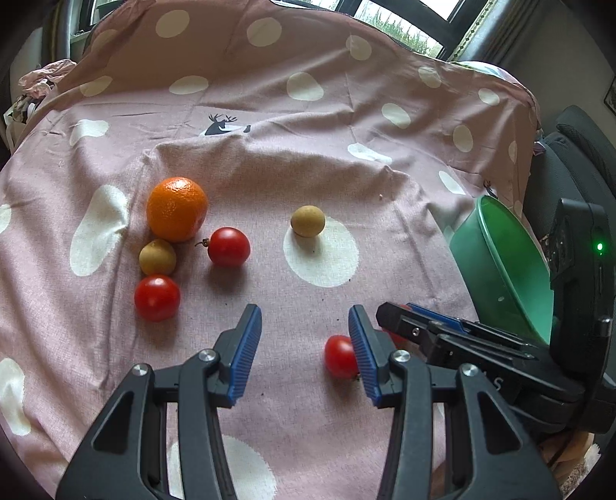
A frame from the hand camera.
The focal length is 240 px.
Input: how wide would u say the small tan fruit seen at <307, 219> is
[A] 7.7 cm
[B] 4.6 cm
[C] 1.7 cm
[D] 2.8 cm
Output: D
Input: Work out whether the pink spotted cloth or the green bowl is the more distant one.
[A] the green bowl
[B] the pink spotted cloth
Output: B
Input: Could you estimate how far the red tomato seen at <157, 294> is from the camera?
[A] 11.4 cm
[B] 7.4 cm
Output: A
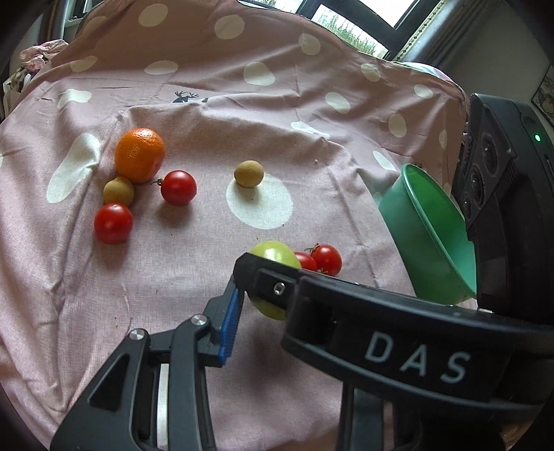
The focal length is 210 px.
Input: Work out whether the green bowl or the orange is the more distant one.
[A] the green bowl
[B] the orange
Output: A
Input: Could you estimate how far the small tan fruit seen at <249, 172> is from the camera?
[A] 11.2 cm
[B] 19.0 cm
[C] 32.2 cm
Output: B
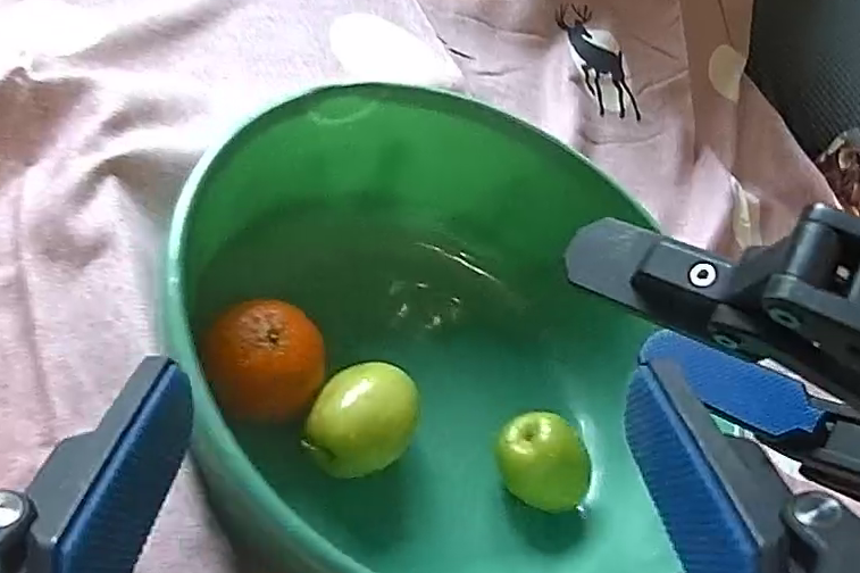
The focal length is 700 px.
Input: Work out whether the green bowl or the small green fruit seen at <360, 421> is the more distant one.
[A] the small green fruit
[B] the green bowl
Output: B
